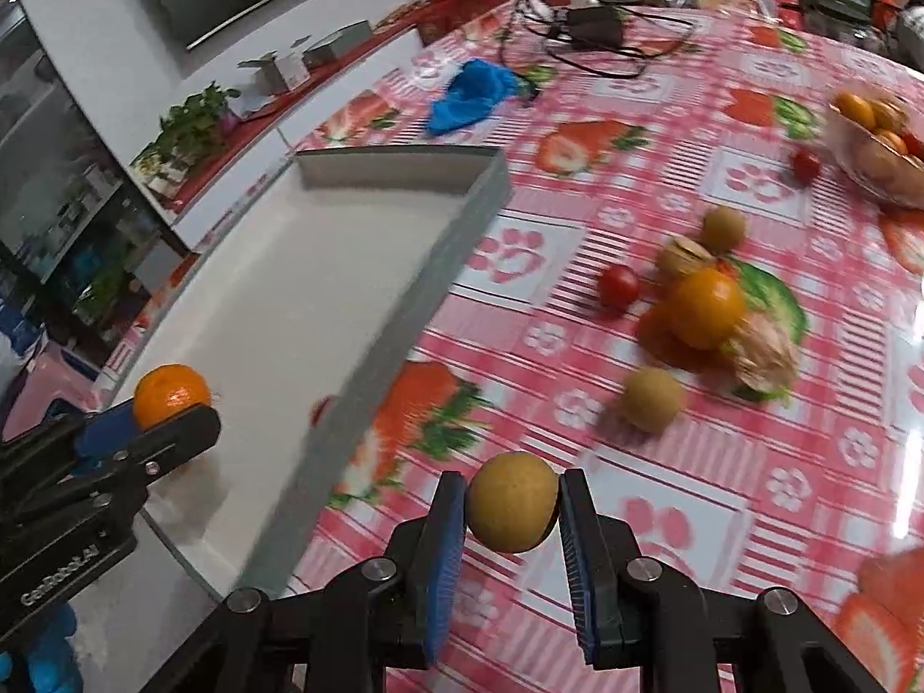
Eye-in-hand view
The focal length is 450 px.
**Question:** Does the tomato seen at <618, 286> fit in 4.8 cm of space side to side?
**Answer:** yes

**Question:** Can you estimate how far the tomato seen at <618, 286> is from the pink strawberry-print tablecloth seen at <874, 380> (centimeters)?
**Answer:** approximately 13.7 cm

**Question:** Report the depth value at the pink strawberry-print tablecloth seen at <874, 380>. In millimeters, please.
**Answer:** approximately 165 mm

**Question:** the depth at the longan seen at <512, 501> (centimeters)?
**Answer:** approximately 10.4 cm

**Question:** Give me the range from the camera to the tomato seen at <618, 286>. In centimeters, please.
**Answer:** approximately 20.5 cm

